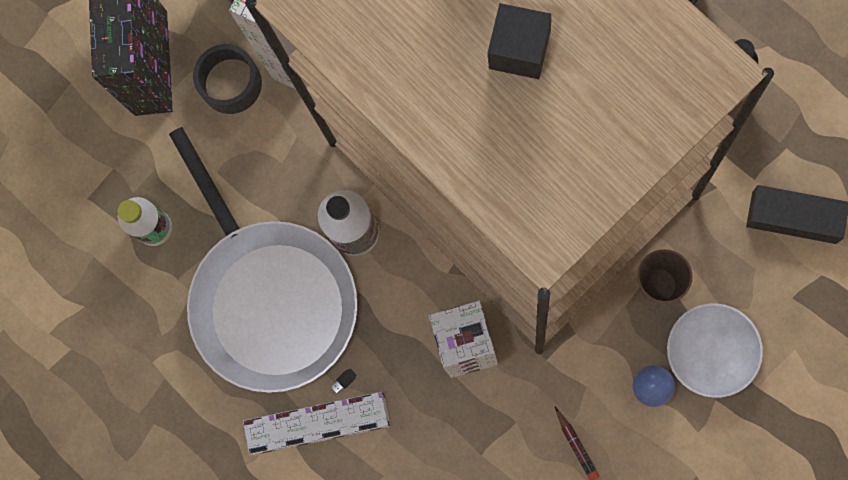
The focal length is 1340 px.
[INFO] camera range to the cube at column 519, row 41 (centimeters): 129
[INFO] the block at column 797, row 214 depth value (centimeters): 184
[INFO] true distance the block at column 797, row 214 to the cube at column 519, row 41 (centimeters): 70
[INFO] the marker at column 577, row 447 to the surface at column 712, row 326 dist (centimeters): 25
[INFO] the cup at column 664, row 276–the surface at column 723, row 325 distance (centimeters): 10
